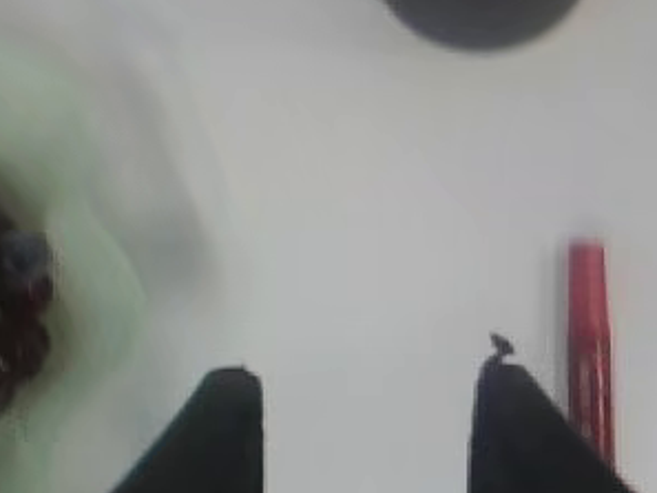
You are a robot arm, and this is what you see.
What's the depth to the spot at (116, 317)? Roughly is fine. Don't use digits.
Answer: thirty-four centimetres
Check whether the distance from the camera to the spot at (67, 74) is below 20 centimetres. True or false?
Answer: false
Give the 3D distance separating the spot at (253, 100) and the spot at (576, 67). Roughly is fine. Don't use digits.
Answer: twelve centimetres
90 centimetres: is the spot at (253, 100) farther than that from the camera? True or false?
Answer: false
